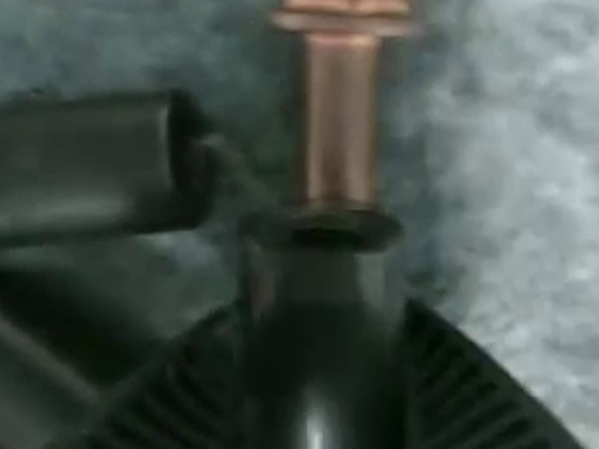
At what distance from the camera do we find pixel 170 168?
0.321 feet

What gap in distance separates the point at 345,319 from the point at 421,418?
0.018m

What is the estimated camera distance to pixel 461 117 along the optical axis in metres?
0.108

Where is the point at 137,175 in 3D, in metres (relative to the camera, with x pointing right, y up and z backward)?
(-0.018, 0.005, -0.098)

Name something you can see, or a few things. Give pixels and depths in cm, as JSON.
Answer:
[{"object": "copper bolt", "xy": [341, 69], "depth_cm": 9.6}]

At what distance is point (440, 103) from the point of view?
0.356ft

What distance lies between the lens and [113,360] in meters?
0.115

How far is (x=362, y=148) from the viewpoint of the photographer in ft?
0.311

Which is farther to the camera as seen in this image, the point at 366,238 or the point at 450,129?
the point at 450,129

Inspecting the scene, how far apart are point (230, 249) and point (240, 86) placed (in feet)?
0.071

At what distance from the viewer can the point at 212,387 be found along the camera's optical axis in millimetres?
100

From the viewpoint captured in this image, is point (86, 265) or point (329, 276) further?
point (86, 265)

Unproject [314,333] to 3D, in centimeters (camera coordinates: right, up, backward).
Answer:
(0.1, -1.0, -8.6)

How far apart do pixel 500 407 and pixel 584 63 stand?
43 mm

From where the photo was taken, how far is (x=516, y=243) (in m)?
0.111

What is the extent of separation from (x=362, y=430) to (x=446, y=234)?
0.033 metres

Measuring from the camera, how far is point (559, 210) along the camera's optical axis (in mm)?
109
